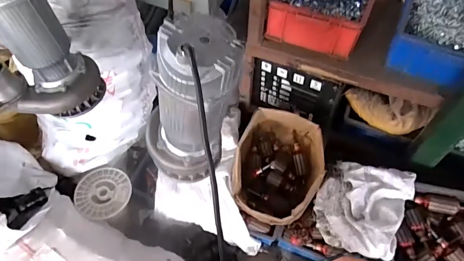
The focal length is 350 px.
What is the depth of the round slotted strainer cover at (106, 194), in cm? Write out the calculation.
Edge pixels: (73, 194), (131, 194)
Actual size ≈ 21.7 cm
Size in pixels = 131 − 73 = 58 px
Depth = focal length × actual size / size in pixels = 350 × 21.7 / 58 = 130.9 cm
